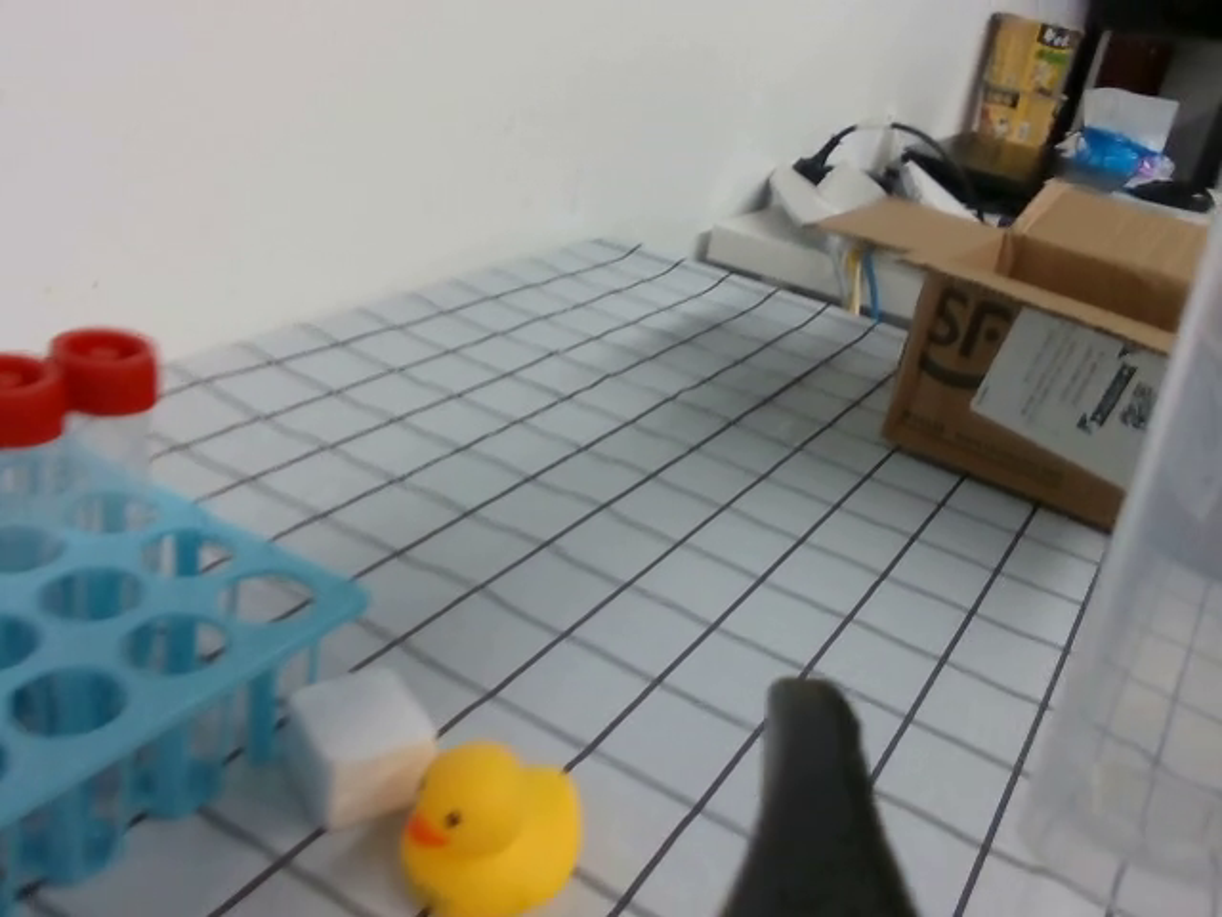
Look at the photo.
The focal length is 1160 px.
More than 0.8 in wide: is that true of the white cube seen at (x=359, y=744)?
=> yes
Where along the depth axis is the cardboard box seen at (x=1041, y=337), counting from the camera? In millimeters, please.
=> approximately 580 mm
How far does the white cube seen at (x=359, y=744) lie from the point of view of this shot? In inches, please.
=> approximately 12.5 in
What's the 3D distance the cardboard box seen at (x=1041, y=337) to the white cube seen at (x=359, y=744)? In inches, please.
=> approximately 16.1 in
